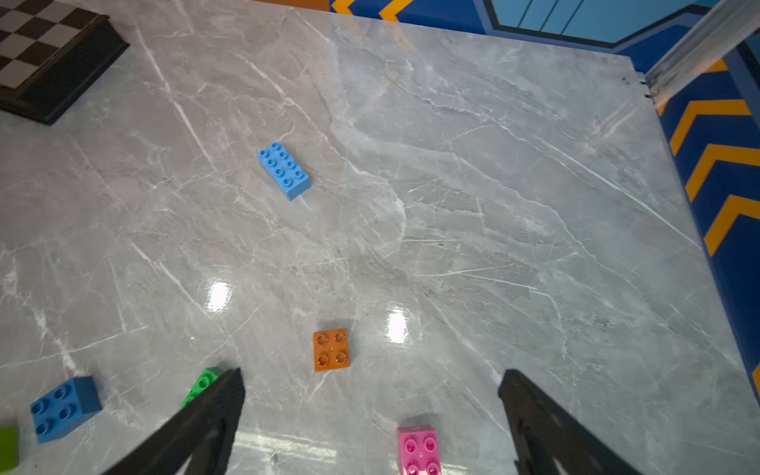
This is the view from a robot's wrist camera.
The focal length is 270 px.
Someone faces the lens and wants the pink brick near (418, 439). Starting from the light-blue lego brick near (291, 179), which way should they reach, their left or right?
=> left
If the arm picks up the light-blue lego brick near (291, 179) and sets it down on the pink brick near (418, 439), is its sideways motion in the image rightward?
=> yes
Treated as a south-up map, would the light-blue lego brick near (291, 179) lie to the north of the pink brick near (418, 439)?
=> no
